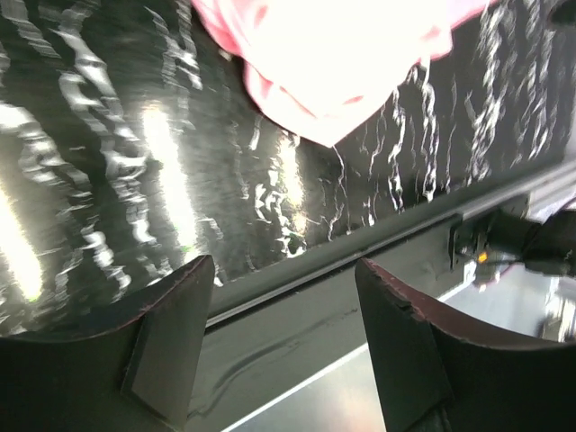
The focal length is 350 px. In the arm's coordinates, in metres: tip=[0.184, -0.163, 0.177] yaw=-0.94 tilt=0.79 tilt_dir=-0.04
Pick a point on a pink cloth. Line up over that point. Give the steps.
Pink cloth: at (327, 60)
Where the gripper would land: (177, 194)
Error right in the image ≈ 0.132 m
Error up in the image ≈ 0.111 m
Image right, in the arm's axes = (cos(yaw), sin(yaw)) = (cos(-0.94), sin(-0.94)) = (0.590, -0.808)
Image up, in the arm's axes = (-sin(yaw), cos(yaw)) = (0.808, 0.590)
Move = error right × image right + error up × image up = 0.132 × (0.590, -0.808) + 0.111 × (0.808, 0.590) = (0.168, -0.041) m
New position = tip + move = (0.184, -0.163) + (0.168, -0.041) = (0.352, -0.204) m
Distance to move = √(0.168² + (-0.041)²) = 0.173 m
Already lined up (within 0.02 m)? 0.173 ≥ 0.02, so no
